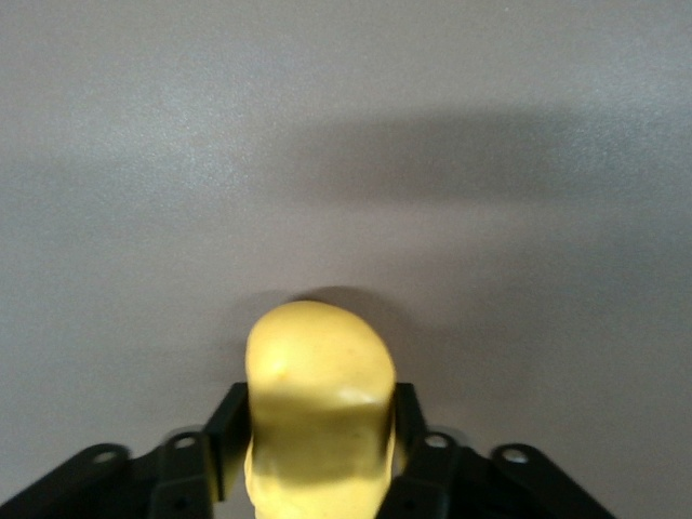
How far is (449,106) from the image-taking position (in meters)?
0.152

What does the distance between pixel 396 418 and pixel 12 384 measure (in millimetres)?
179

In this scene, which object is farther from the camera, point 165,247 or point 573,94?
point 165,247

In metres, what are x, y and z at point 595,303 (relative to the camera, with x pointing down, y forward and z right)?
(0.016, 0.168, 0.099)

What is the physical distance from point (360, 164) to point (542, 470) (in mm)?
114

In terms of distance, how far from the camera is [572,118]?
15.1cm

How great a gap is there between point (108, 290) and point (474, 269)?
6.05 inches

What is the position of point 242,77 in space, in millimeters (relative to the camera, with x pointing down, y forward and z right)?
(-69, 154, -39)

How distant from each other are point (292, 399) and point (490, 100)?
12.6cm

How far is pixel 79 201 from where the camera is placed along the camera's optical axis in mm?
169

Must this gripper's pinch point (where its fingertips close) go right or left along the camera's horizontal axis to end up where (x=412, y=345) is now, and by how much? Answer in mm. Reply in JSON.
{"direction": "right", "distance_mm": 37}

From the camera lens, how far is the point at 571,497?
9.1cm

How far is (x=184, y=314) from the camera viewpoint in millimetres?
179

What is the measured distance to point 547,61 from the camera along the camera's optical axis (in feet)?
0.481

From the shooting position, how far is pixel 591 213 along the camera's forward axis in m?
0.159

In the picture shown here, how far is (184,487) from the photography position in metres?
0.089

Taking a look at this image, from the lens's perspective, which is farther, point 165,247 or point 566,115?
point 165,247

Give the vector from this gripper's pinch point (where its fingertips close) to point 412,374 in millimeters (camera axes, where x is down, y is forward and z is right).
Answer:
(-15, 15, 37)

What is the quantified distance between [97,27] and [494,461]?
0.194 metres

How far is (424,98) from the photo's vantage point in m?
0.152

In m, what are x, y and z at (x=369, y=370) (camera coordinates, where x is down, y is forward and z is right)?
(0.037, 0.145, 0.007)

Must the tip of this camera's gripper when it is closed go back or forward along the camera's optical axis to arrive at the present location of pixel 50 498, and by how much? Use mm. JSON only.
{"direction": "back", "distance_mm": 73}

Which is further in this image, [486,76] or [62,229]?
[62,229]

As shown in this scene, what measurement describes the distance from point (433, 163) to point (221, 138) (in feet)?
0.267

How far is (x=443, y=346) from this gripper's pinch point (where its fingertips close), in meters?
0.058
